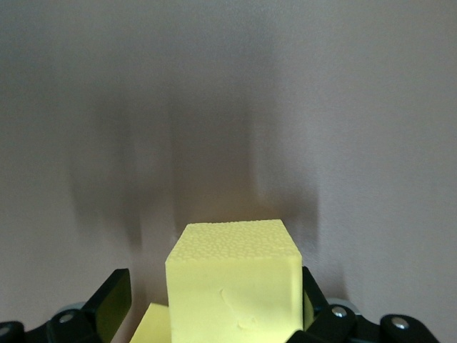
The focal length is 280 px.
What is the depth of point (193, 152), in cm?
17.1
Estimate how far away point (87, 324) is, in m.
0.10
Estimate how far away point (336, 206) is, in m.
0.17
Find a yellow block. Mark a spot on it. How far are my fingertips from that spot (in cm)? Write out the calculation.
Where the fingertips would meet: pixel (212, 273), depth ≈ 16.4 cm
Yellow block: pixel (233, 273), depth ≈ 11.6 cm
Ahead = object depth − fingertip depth = 11.6 − 16.4 = -4.8 cm
Right of the fingertips ≈ 1.2 cm
Down from the fingertips ≈ -1.8 cm
Total distance = √(ahead² + right² + down²) = √((-4.8)² + 1.2² + (-1.8)²) = 5.3 cm
